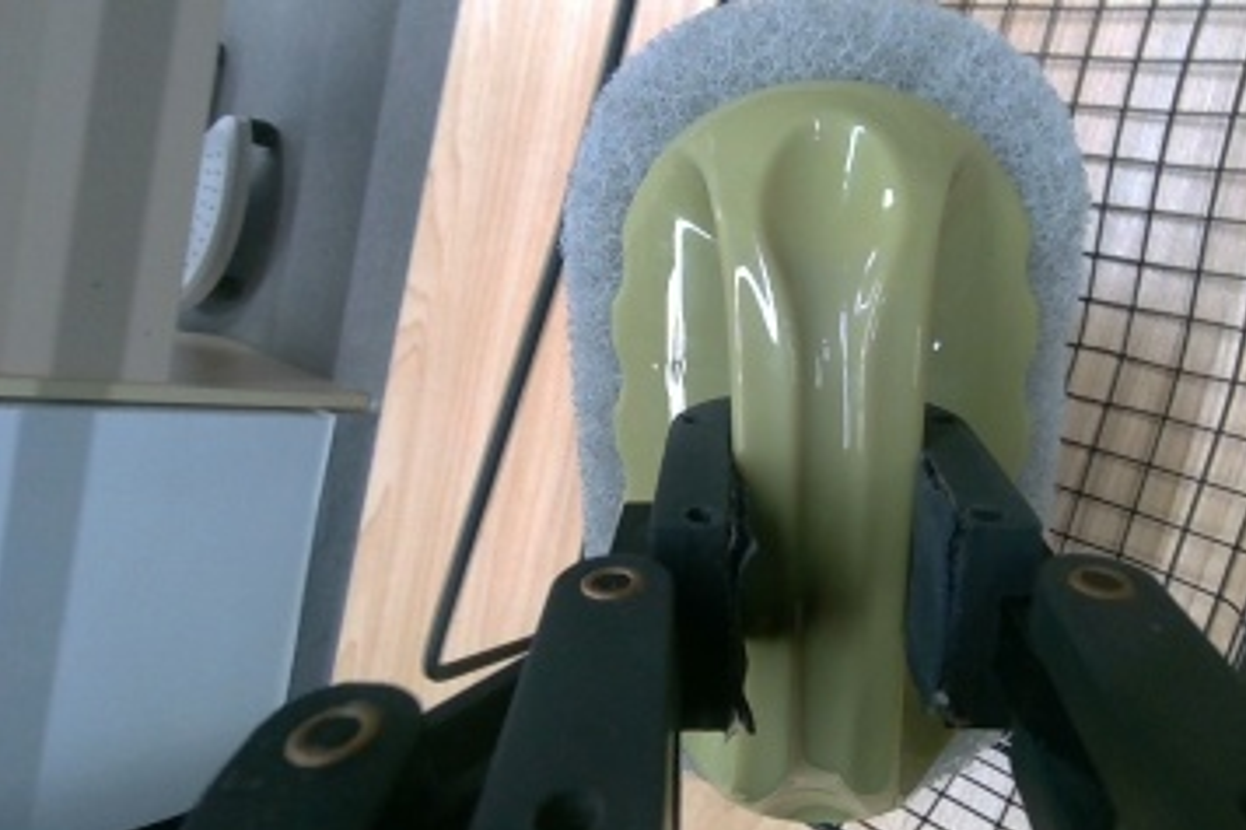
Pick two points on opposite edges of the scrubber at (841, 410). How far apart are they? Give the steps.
True size ≈ 8.1 cm
Edges: (576, 381), (1060, 434)
Apparent size = sqrt((1060 - 576)^2 + (434 - 381)^2) = 487 px
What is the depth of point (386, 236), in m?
1.408
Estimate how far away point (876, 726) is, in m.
0.091
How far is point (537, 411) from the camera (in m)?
0.320
